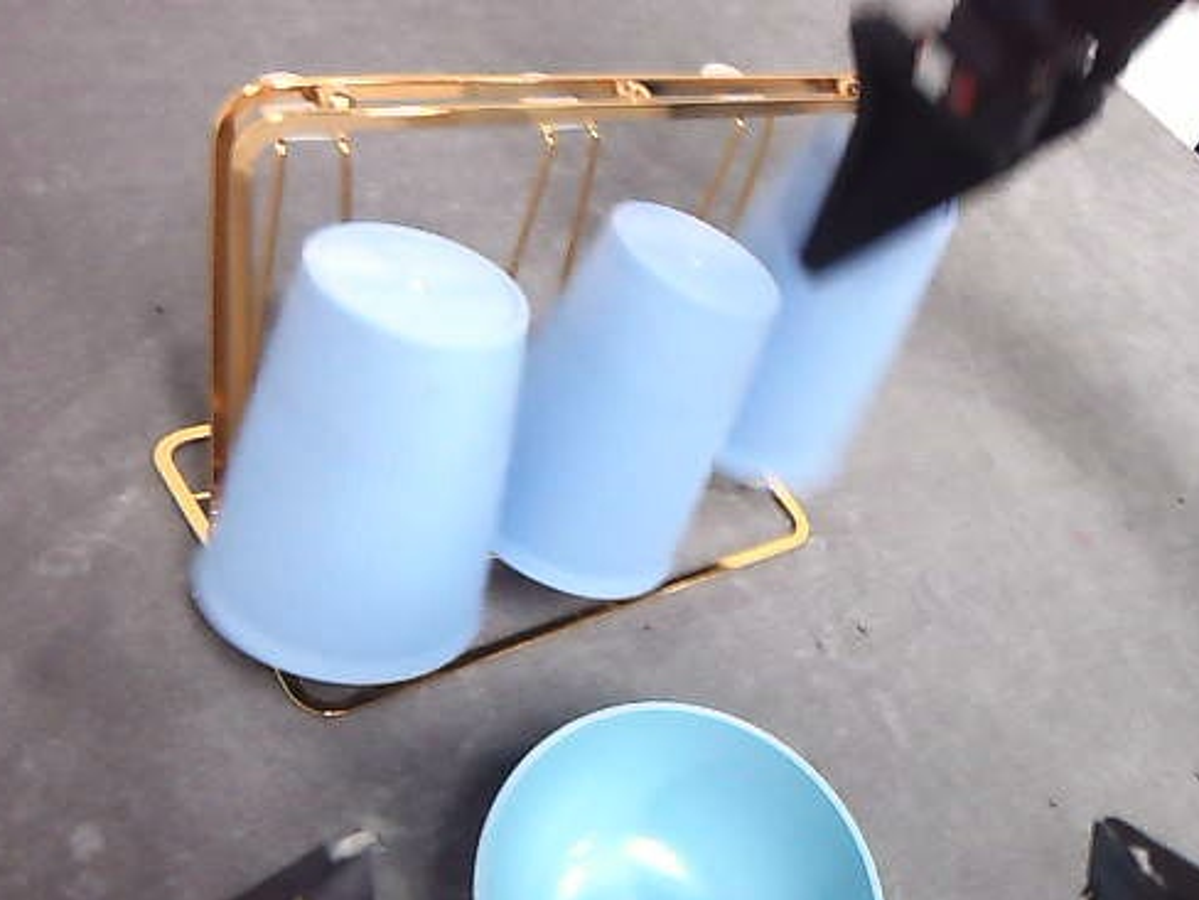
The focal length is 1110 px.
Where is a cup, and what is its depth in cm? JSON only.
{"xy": [340, 566], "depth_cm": 29.8}
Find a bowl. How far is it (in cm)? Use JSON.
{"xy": [679, 898], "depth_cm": 35.7}
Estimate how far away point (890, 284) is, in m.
0.354
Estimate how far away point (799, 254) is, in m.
0.351
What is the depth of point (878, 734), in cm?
44.5
